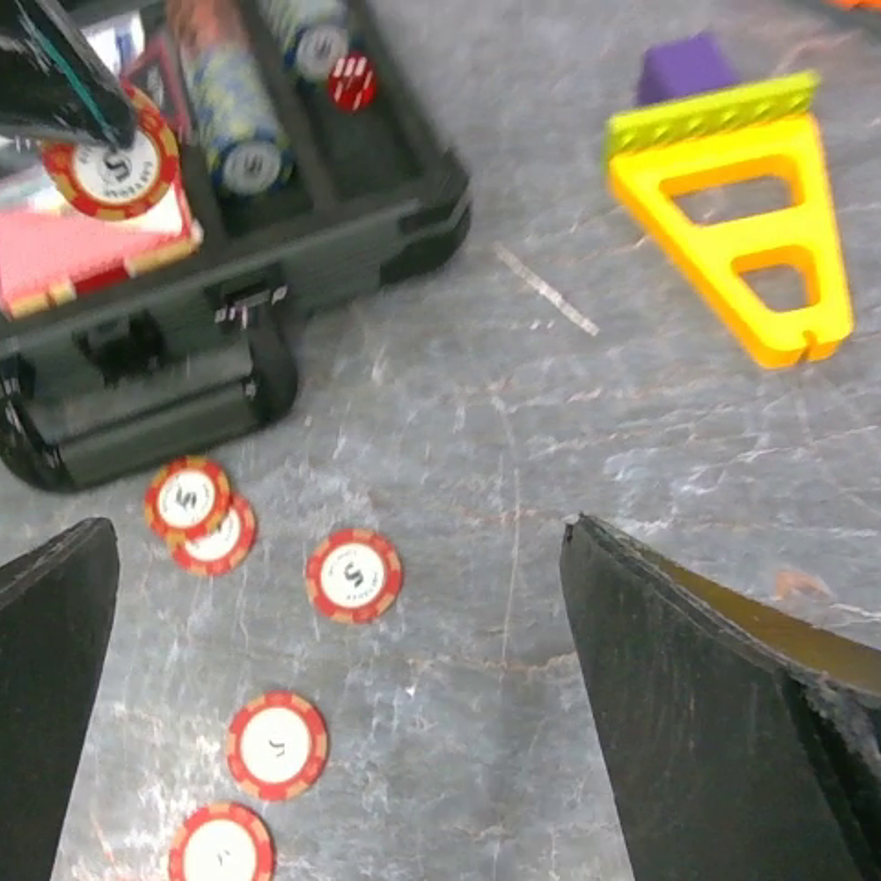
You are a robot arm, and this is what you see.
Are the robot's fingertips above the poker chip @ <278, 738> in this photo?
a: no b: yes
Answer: b
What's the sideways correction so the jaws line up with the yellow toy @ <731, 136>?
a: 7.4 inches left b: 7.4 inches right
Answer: b
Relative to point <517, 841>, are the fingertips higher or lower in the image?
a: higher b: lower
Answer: a
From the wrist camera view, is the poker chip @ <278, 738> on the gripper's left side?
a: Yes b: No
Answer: a
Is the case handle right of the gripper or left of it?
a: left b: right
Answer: a
